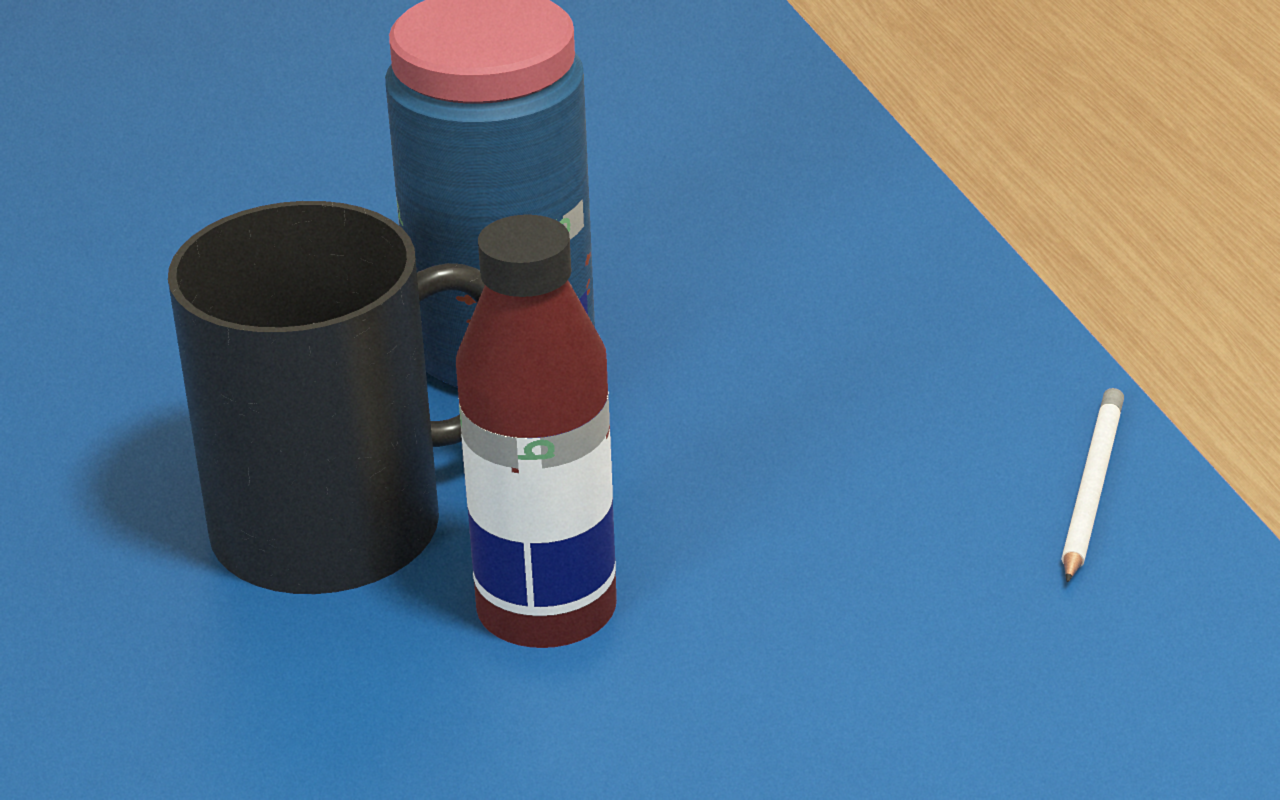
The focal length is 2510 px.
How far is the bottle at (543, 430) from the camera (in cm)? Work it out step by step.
Real size ≈ 5.0 cm
Opposite edges: (462, 435), (609, 427)
Apparent size = √((609 - 462)² + (435 - 427)²) = 147 px
Distance = focal length · real size / apparent size = 2510 · 5.0 / 147 = 85.4 cm
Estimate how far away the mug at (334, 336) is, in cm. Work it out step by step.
Real size ≈ 14.1 cm
Opposite edges: (313, 201), (373, 581)
Apparent size = √((373 - 313)² + (581 - 201)²) = 385 px
Distance = focal length · real size / apparent size = 2510 · 14.1 / 385 = 91.9 cm
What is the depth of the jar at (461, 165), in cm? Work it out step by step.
Real size ≈ 7.4 cm
Opposite edges: (394, 168), (587, 160)
Apparent size = √((587 - 394)² + (168 - 160)²) = 193 px
Distance = focal length · real size / apparent size = 2510 · 7.4 / 193 = 96.2 cm
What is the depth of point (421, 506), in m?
0.925
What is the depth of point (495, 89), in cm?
93.3
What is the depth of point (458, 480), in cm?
96.9
